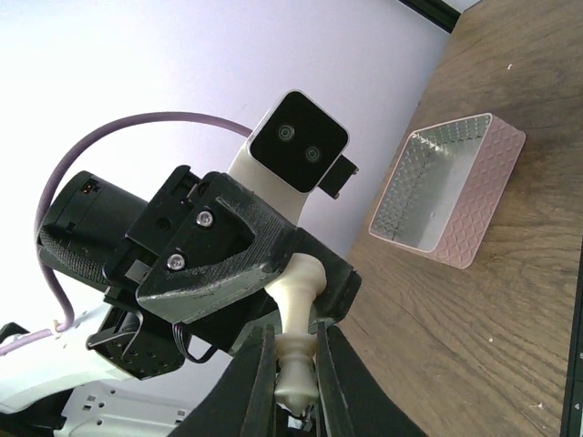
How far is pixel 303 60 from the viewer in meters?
0.69

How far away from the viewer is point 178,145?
66.8 centimetres

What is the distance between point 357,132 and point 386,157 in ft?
0.27

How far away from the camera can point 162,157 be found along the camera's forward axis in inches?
26.20

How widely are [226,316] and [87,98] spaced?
0.63 metres

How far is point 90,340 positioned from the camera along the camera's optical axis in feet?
0.95

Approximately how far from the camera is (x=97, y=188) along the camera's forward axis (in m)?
0.22

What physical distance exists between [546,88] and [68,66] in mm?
720

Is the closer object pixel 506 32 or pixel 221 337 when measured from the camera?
pixel 221 337

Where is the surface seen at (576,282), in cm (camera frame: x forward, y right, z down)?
(28.2, 23.0, 5.2)

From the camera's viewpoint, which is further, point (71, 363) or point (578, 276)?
point (71, 363)

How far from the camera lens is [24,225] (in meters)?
0.64

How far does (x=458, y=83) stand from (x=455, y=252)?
1.080ft

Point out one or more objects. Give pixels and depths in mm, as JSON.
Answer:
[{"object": "pink patterned tray", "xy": [445, 195], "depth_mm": 485}]

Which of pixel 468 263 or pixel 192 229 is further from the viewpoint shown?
pixel 468 263

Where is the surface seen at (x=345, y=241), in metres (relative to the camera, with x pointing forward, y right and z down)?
(0.763, 0.120, 0.050)

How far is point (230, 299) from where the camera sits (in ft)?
0.39

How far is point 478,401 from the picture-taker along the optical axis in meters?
0.32
